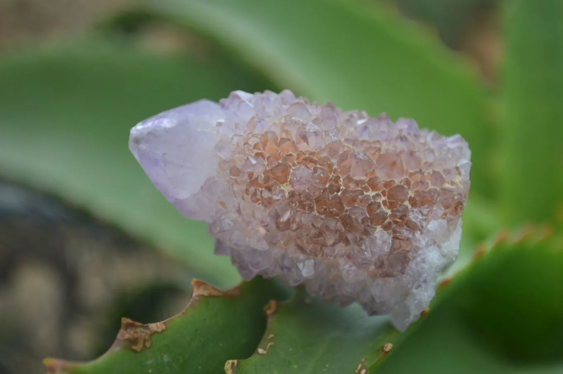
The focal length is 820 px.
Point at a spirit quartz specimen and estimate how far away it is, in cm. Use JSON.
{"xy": [315, 195], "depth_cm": 12.5}
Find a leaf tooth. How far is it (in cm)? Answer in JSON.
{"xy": [137, 334], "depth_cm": 12.4}
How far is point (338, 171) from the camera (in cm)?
12.6
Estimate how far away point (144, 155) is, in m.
0.132
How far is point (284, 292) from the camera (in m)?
0.141
